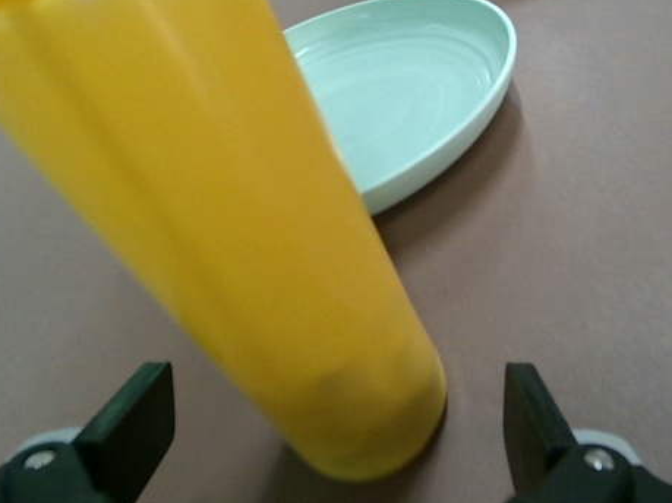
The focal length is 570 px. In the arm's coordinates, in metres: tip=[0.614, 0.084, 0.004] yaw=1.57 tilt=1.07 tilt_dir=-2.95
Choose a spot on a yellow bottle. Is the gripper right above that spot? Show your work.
Yellow bottle: at (117, 41)
Going straight down, the gripper lands at: (358, 395)
Offset right in the picture ≈ 0.015 m, after correcting for the viewing angle (in raw pixels, the point is left of the landing spot)
Offset up in the picture ≈ -0.022 m, after correcting for the viewing angle (in raw pixels, the point is above the landing spot)
Picture right, in the arm's axes = (cos(yaw), sin(yaw)) = (cos(1.57), sin(1.57)) = (0.001, 1.000)
Picture up, in the arm's axes = (-sin(yaw), cos(yaw)) = (-1.000, 0.001)
Move = offset right · picture right + offset up · picture up = 0.015 · (0.001, 1.000) + (-0.022) · (-1.000, 0.001) = (0.022, 0.015) m
Goal = tip + move = (0.614, 0.084) + (0.022, 0.015) = (0.636, 0.099) m
Distance to move = √(0.022² + 0.015²) = 0.027 m
Lined up (within 0.02 m)? 0.027 ≥ 0.02, so no
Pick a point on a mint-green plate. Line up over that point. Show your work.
Mint-green plate: at (406, 70)
Going straight down, the gripper lands at: (358, 395)
Offset right in the picture ≈ 0.027 m
Offset up in the picture ≈ 0.185 m
Picture right, in the arm's axes = (cos(yaw), sin(yaw)) = (cos(1.57), sin(1.57)) = (0.001, 1.000)
Picture up, in the arm's axes = (-sin(yaw), cos(yaw)) = (-1.000, 0.001)
Move = offset right · picture right + offset up · picture up = 0.027 · (0.001, 1.000) + 0.185 · (-1.000, 0.001) = (-0.185, 0.027) m
Goal = tip + move = (0.614, 0.084) + (-0.185, 0.027) = (0.429, 0.111) m
Distance to move = √((-0.185)² + 0.027²) = 0.187 m
Lined up already (within 0.02 m)? 0.187 ≥ 0.02, so no
